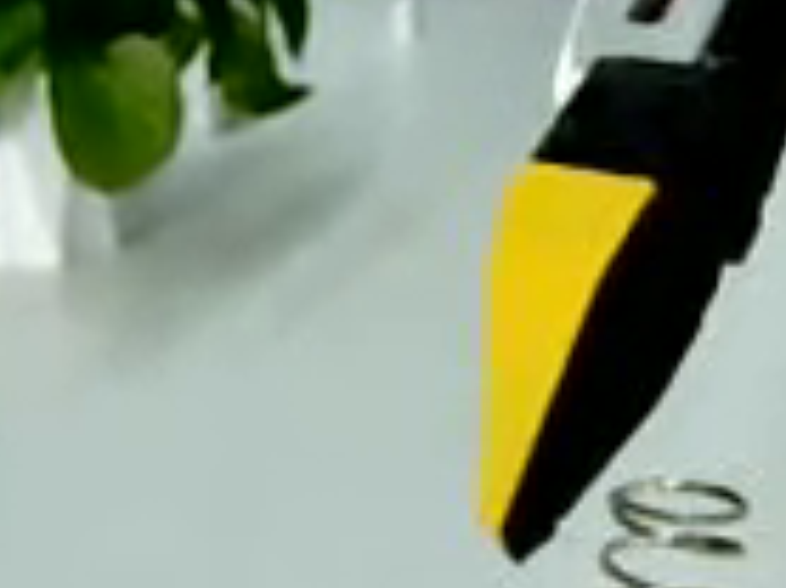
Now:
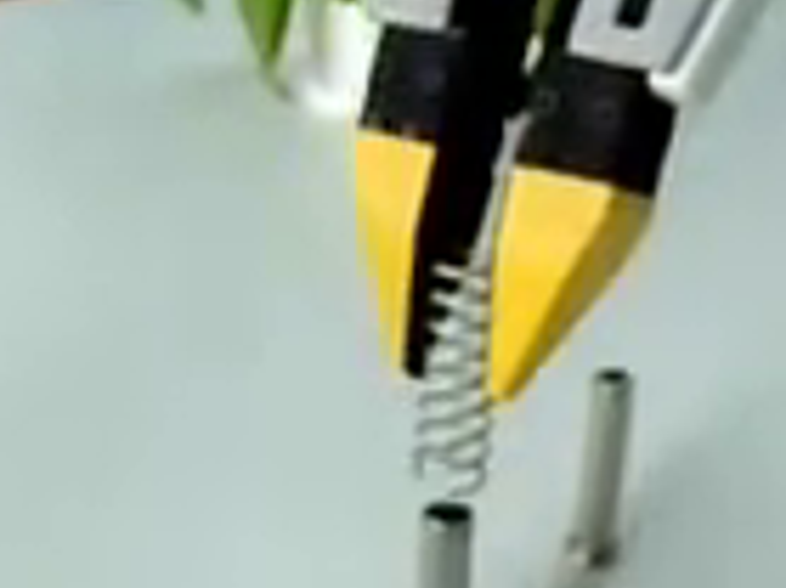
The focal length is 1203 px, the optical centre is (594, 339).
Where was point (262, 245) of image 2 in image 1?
out of view
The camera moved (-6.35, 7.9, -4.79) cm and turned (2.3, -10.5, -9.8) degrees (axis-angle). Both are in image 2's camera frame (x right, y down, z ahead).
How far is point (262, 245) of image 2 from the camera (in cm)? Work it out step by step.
Match in image 1: out of view, so can't triangulate
Depth ~ 54.3 cm
